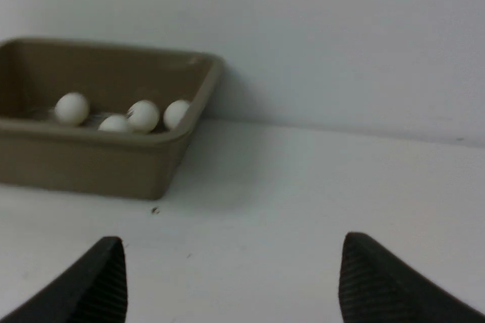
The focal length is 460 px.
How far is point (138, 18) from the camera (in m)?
0.597
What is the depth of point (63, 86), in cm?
63.3
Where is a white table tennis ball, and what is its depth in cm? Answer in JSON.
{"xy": [72, 107], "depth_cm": 58.5}
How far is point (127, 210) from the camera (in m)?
0.467
